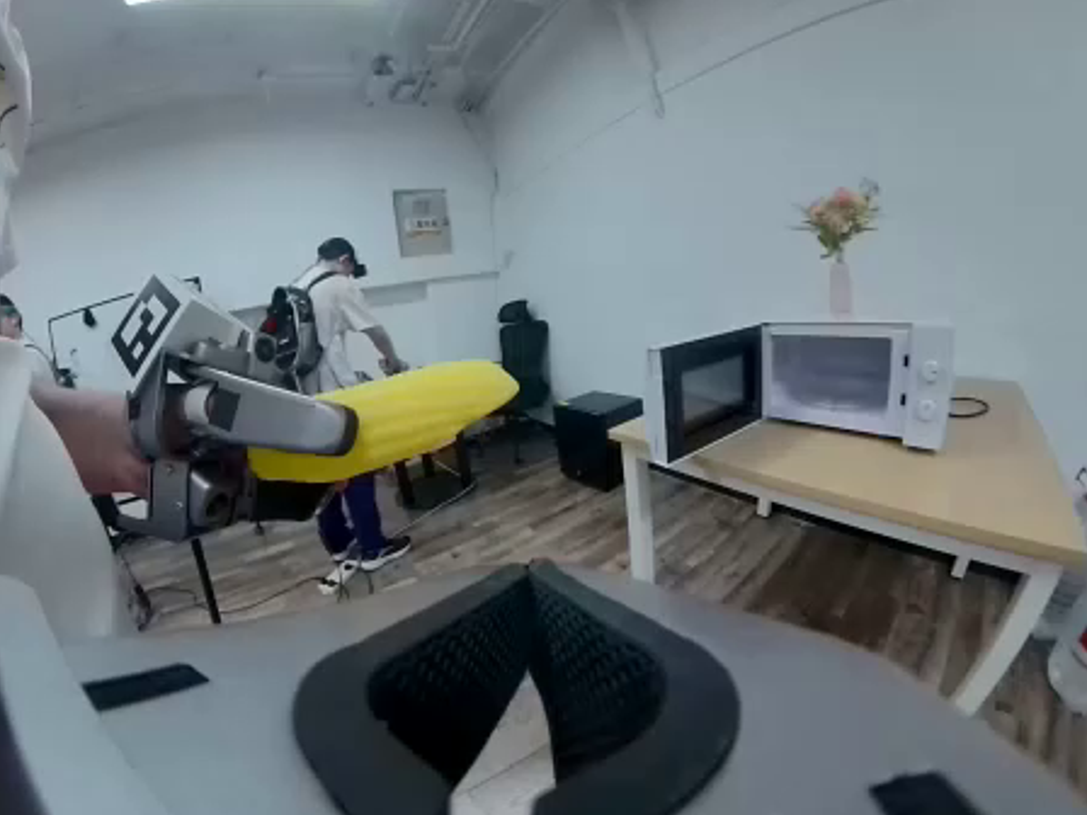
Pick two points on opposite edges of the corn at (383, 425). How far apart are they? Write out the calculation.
Physical size ≈ 4.3 cm
Edge pixels: (372, 382), (394, 464)
Size in the image = sqrt((394 - 372)^2 + (464 - 382)^2) = 85 px
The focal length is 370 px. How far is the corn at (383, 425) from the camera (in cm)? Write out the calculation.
Depth = focal length * physical size / size in the image = 370 * 4.3 / 85 = 18.7 cm
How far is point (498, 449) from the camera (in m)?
2.829
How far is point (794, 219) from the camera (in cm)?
120.8
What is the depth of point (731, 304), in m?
1.542
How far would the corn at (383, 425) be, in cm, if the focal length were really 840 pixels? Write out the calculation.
Depth = focal length * physical size / size in the image = 840 * 4.3 / 85 = 42.5 cm
